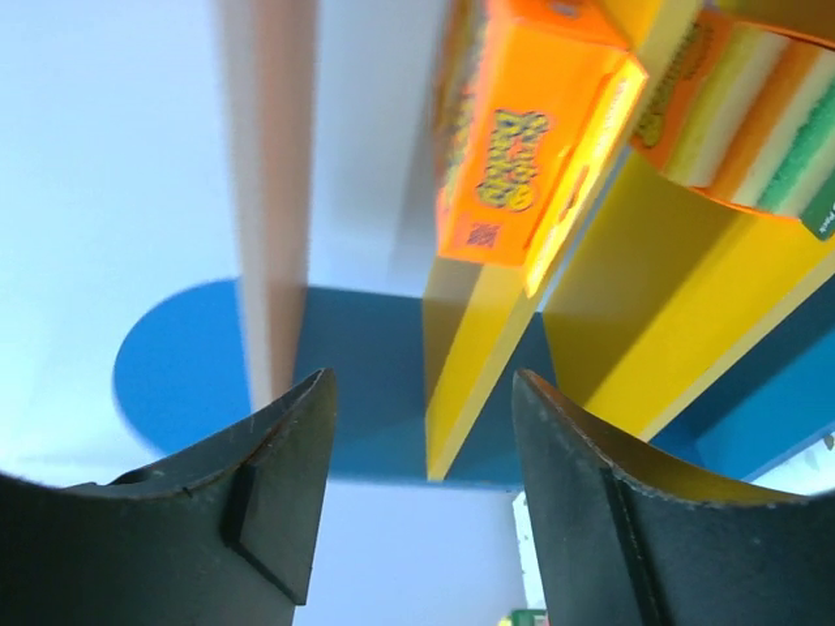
If the camera focused exactly on the yellow tier at pixel (613, 338), would the orange pack at pixel (522, 129) be blurred because it lies in front of the focus or behind the focus?
Answer:
In front of the focus.
If the picture were mirrored top-to-bottom, would the orange pack at pixel (522, 129) then sit nearer the top edge than the yellow tier at pixel (613, 338)?
Answer:
No.
If you ran a tape measure from the lens to each object, which of the orange pack at pixel (522, 129) or the yellow tier at pixel (613, 338) would give the larger reading?
Answer:
The yellow tier.
